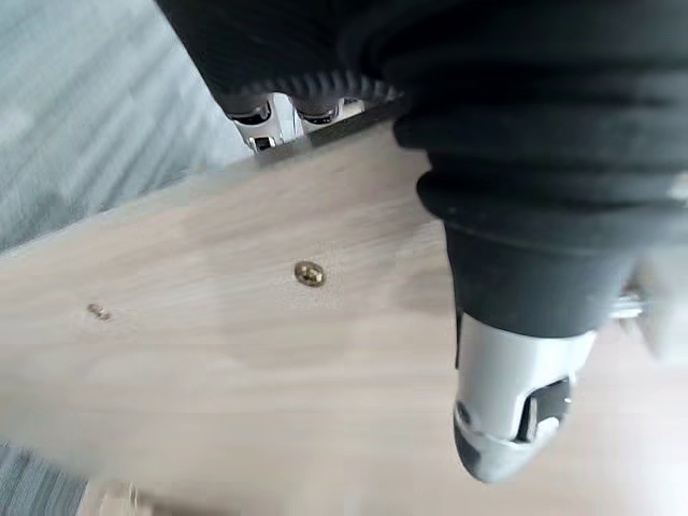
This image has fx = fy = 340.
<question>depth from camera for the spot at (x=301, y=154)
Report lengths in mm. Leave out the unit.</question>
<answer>88</answer>
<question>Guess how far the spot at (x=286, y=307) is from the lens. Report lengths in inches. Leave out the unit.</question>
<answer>5.1</answer>
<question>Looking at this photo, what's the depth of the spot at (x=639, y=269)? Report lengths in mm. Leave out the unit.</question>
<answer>81</answer>
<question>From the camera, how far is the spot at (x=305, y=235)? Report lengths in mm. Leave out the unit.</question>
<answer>102</answer>
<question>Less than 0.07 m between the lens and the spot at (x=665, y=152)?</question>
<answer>yes</answer>
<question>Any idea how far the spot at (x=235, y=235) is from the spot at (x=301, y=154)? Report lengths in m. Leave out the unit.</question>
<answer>0.037</answer>
